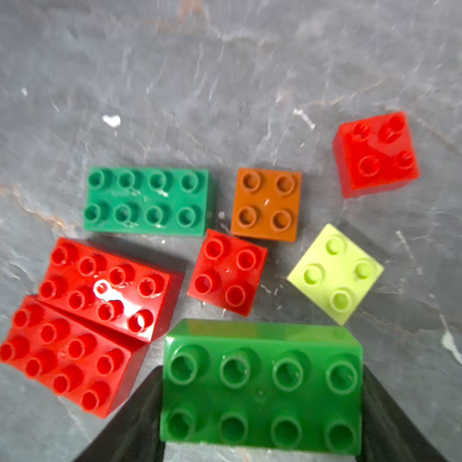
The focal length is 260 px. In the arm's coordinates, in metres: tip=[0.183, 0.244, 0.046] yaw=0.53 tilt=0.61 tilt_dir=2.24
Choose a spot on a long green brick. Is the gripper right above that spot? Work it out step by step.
Long green brick: pixel (261, 395)
Spot straight below the gripper: (261, 378)
Offset right in the picture ≈ 0.001 m
Offset up in the picture ≈ 0.002 m
Picture right, in the arm's axes = (cos(yaw), sin(yaw)) = (cos(0.53), sin(0.53)) = (0.863, 0.506)
Picture up, in the arm's axes = (-sin(yaw), cos(yaw)) = (-0.506, 0.863)
Move = offset right × picture right + offset up × picture up = 0.001 × (0.863, 0.506) + 0.002 × (-0.506, 0.863) = (0.000, 0.002) m
Goal = tip + move = (0.183, 0.244) + (0.000, 0.002) = (0.183, 0.246) m
Distance to move = √(0.000² + 0.002²) = 0.002 m
Lined up (within 0.02 m)? 0.002 < 0.02, so yes
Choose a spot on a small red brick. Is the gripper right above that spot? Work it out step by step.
Small red brick: pixel (228, 272)
Spot straight below the gripper: (261, 378)
Offset right in the picture ≈ -0.018 m
Offset up in the picture ≈ 0.036 m
Picture right, in the arm's axes = (cos(yaw), sin(yaw)) = (cos(0.53), sin(0.53)) = (0.863, 0.506)
Picture up, in the arm's axes = (-sin(yaw), cos(yaw)) = (-0.506, 0.863)
Move = offset right × picture right + offset up × picture up = -0.018 × (0.863, 0.506) + 0.036 × (-0.506, 0.863) = (-0.034, 0.022) m
Goal = tip + move = (0.183, 0.244) + (-0.034, 0.022) = (0.149, 0.266) m
Distance to move = √((-0.034)² + 0.022²) = 0.040 m
Lined up (within 0.02 m)? 0.040 ≥ 0.02, so no
